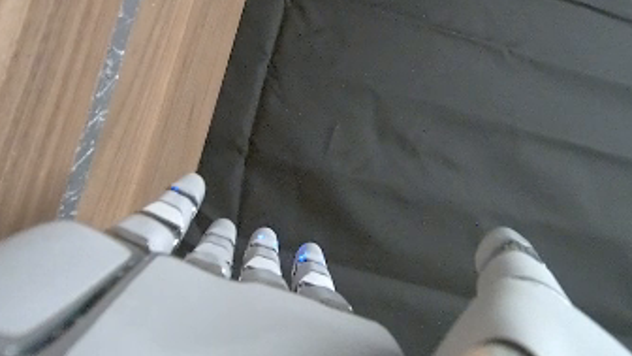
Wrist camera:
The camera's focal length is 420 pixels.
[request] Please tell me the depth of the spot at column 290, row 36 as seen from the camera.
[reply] 503 mm.
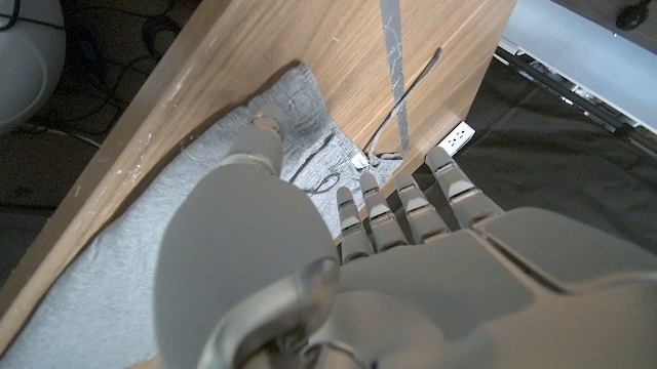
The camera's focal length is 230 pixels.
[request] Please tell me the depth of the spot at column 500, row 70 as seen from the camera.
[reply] 675 mm.
